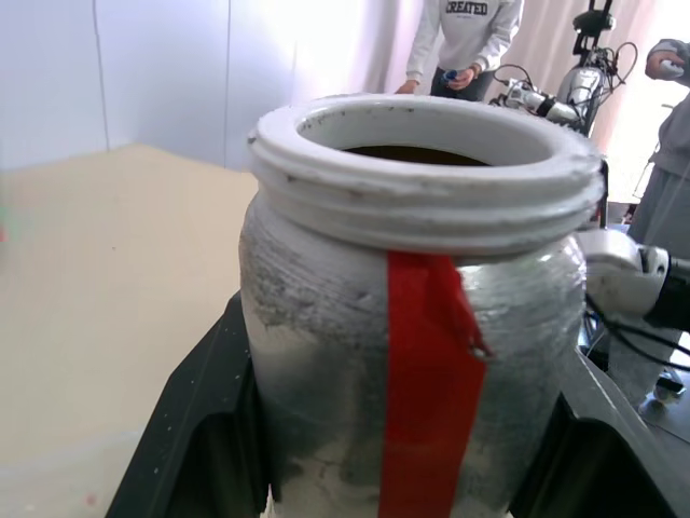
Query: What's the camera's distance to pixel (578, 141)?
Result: 2.4 in.
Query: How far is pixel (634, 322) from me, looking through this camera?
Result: 13.2 in.
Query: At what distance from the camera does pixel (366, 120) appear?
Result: 2.6 in.
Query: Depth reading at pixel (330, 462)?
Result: 2.4 in.
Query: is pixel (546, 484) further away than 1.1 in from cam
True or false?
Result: True.
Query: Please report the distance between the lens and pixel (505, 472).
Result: 2.4 in.
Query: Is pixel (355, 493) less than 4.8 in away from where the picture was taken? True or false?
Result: True.
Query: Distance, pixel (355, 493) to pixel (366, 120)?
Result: 2.2 in.
